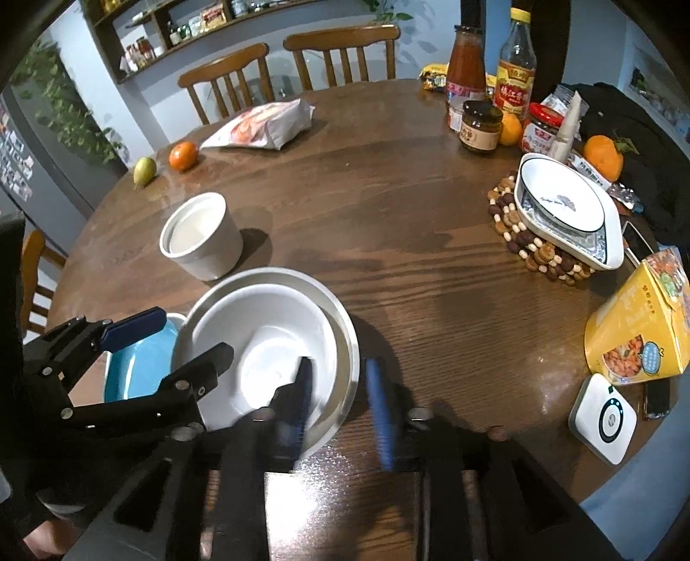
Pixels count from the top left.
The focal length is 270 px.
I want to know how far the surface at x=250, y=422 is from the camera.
Close to 2.9 inches.
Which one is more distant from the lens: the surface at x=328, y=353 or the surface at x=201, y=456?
The farther one is the surface at x=328, y=353.
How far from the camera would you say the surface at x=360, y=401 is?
About 7.7 inches from the camera.
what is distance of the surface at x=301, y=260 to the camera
Somewhere near 10.4 inches.
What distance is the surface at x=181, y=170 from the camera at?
15.9 inches, roughly.
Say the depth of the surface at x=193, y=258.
It's about 8.6 inches away.
